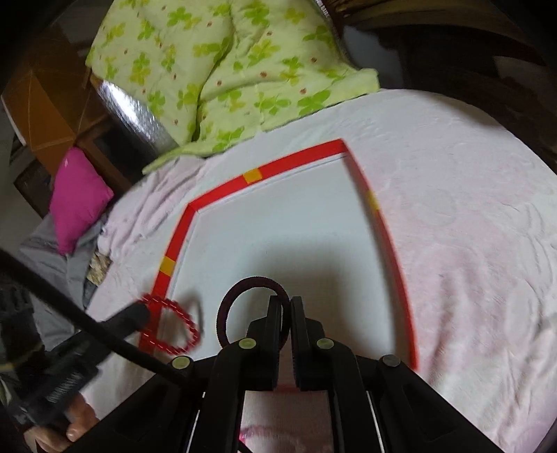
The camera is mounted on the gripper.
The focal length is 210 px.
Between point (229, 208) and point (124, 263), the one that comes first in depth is point (229, 208).
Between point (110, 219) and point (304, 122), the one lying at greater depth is point (110, 219).
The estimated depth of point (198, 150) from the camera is 0.566 meters.
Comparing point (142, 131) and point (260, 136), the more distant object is point (142, 131).
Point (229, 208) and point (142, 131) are 0.887 meters apart.
